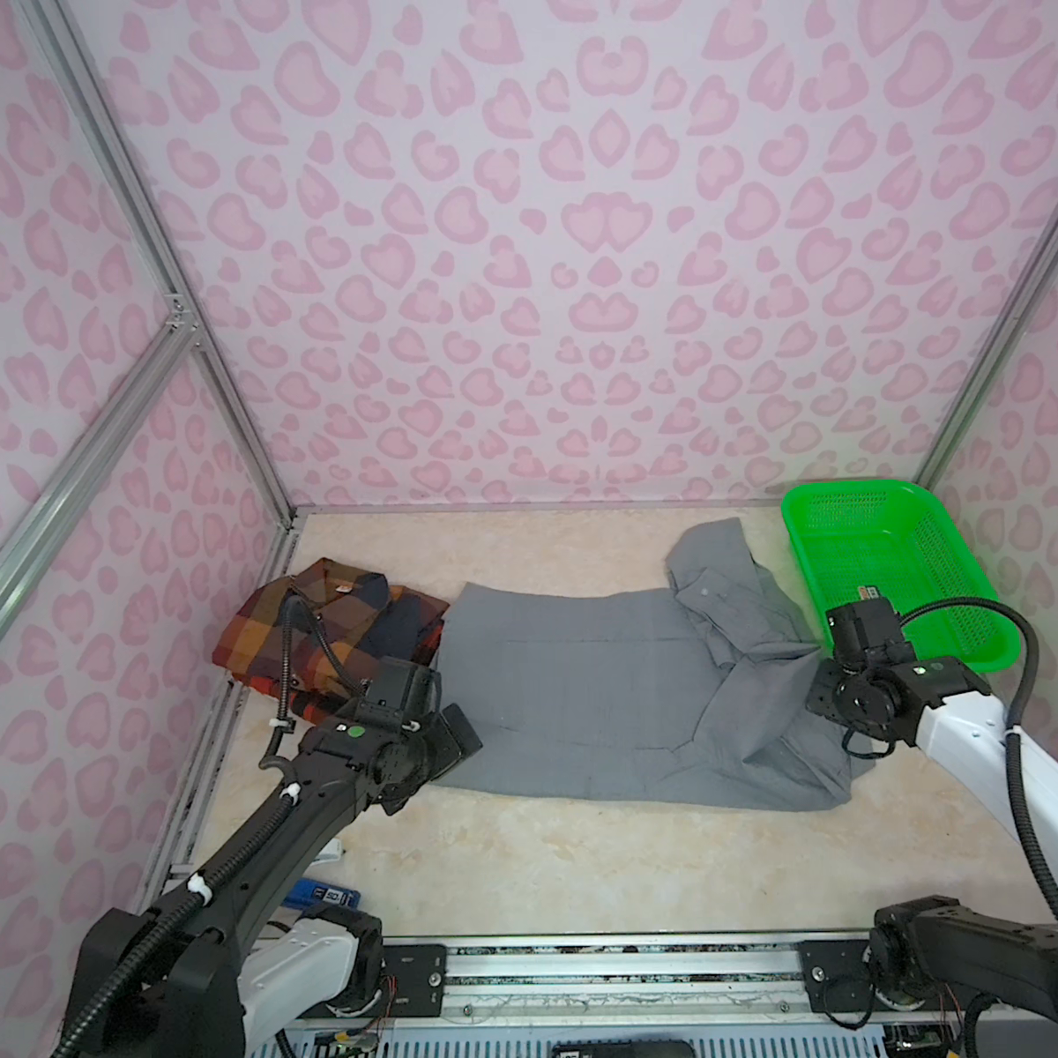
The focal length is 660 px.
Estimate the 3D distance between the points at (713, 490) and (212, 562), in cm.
87.6
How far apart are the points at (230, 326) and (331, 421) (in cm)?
20.3
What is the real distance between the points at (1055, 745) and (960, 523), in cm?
38.7
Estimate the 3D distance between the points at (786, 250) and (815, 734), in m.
0.677
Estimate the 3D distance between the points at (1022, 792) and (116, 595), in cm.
97.4
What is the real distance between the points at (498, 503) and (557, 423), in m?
0.211
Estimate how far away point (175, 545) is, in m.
0.952
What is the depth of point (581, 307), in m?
0.973
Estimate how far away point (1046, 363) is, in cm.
94.2
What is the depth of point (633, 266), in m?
0.933
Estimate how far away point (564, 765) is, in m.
0.912
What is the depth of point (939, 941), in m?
0.606
